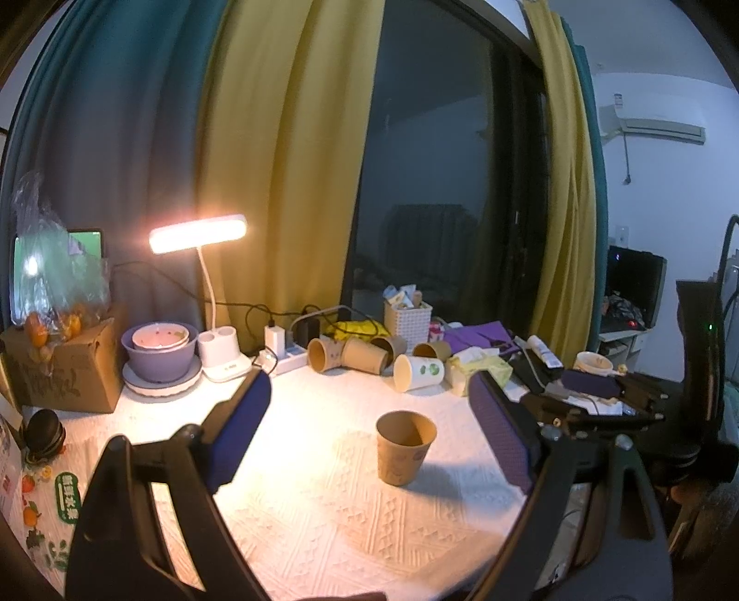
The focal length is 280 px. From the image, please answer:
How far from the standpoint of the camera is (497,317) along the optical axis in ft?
3.991

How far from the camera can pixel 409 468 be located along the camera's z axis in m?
0.291

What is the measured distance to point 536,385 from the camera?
0.510m

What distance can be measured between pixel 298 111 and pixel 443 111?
0.794 m

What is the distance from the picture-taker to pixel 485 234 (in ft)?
4.046

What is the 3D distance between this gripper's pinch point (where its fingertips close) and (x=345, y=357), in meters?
0.466

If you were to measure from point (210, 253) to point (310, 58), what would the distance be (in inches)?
18.36

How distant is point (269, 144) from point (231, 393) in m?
0.508

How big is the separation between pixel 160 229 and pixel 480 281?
127.7 cm

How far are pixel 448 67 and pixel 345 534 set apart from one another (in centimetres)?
153.1

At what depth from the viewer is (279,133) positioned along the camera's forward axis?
1.693 ft

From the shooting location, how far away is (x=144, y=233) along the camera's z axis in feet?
1.423

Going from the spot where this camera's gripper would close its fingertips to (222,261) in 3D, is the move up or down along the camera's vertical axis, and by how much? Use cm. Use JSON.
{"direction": "up", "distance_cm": 10.9}

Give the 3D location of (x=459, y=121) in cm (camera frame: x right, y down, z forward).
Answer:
(40.6, -78.5, 102.5)

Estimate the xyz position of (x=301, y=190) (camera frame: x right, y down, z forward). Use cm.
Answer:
(-13.7, -22.5, 54.7)

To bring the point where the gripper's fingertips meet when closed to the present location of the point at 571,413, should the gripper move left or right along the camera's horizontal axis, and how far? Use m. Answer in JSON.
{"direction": "right", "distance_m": 0.124}

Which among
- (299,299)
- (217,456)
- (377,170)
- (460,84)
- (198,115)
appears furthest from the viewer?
(460,84)

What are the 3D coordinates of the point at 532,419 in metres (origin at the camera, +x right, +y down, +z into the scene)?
(0.055, 0.040, 0.077)

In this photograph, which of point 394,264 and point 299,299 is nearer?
point 299,299

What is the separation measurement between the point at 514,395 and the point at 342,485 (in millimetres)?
395

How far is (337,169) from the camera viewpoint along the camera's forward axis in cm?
55.3

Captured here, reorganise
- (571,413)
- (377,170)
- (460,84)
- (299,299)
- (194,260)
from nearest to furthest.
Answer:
(571,413) < (194,260) < (299,299) < (377,170) < (460,84)

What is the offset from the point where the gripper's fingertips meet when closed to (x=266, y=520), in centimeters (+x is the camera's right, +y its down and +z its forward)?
(-11.1, 20.9, 9.5)

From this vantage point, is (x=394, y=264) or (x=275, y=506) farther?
(x=394, y=264)

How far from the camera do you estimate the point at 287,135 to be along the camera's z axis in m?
0.499

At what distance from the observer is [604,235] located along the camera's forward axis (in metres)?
0.867
